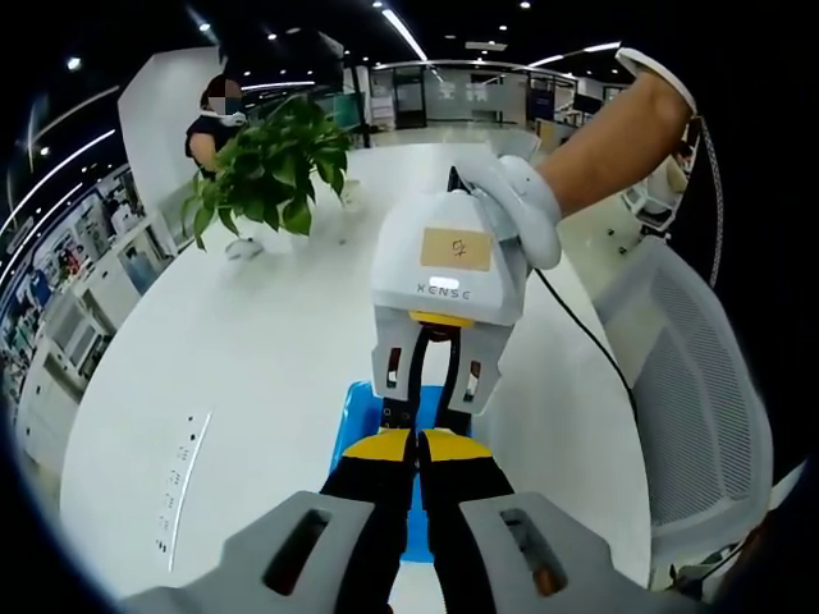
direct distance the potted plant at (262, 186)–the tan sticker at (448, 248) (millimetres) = 458
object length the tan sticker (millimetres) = 25
